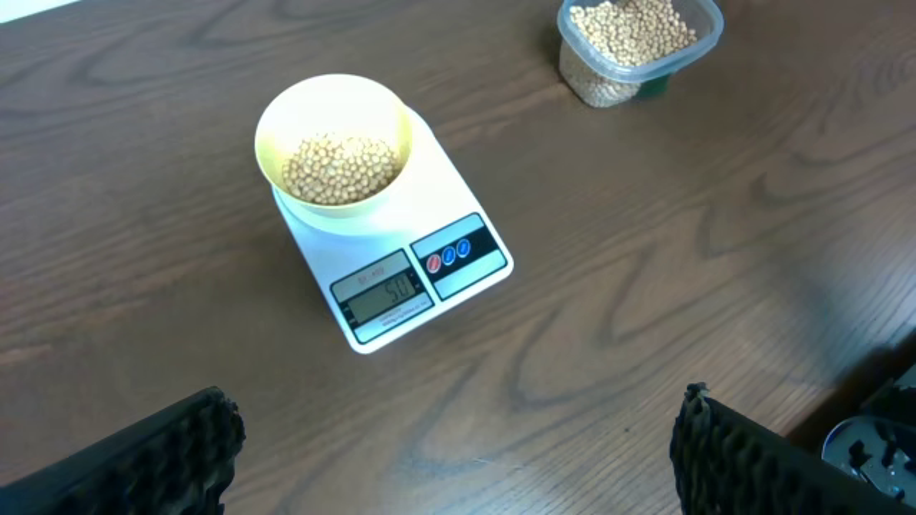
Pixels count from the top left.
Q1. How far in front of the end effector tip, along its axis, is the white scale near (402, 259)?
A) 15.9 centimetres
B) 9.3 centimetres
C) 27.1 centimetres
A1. C

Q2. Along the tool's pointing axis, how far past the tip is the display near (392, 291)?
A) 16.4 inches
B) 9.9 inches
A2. B

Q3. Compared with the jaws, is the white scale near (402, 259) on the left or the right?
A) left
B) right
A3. A

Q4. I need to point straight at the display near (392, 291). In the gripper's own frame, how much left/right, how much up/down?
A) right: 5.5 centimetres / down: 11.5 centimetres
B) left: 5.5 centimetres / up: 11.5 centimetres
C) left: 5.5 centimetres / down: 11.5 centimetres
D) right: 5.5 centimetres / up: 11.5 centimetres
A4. C

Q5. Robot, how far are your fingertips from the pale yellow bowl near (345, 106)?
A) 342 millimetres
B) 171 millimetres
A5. A

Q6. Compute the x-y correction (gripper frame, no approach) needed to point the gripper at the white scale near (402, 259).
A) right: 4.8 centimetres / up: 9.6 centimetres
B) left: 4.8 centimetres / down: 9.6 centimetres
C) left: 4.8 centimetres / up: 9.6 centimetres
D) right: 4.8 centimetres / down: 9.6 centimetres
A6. B

